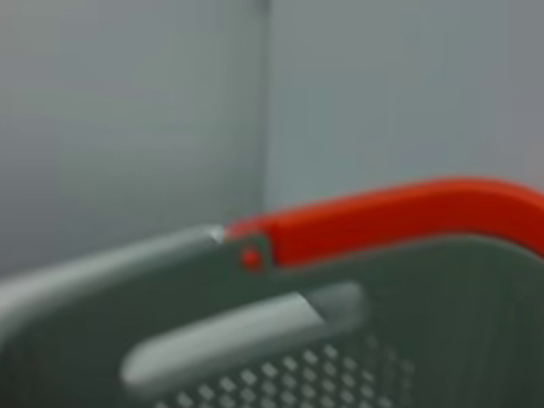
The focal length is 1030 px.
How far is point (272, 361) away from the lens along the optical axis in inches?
17.53

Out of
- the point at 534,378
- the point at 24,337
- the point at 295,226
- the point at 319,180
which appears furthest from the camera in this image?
the point at 319,180

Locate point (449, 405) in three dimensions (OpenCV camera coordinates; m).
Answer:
(0.085, 0.096, 0.496)

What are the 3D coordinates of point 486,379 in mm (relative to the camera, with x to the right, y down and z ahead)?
(100, 82, 485)

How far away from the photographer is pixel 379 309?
17.88 inches

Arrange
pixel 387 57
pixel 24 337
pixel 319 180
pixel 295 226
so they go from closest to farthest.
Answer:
pixel 24 337 < pixel 295 226 < pixel 387 57 < pixel 319 180

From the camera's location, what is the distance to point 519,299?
1.479ft

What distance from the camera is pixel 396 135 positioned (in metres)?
0.618

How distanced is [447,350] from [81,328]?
0.184 meters

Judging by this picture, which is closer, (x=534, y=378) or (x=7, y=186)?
(x=534, y=378)

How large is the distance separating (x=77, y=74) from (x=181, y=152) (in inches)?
4.16

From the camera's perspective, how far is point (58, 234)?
80.4 cm

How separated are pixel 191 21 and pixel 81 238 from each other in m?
0.195

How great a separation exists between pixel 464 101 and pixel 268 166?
27.4 centimetres

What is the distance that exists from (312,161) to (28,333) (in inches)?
15.58

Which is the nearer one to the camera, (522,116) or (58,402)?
(58,402)

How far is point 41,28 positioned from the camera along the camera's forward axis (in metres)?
0.713

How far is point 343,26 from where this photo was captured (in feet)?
2.104

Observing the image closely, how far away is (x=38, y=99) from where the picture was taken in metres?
0.741

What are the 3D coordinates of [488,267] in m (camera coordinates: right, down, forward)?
(0.094, 0.027, 0.449)

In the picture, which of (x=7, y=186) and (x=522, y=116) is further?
(x=7, y=186)

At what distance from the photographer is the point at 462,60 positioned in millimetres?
540

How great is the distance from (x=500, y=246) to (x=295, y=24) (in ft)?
0.986
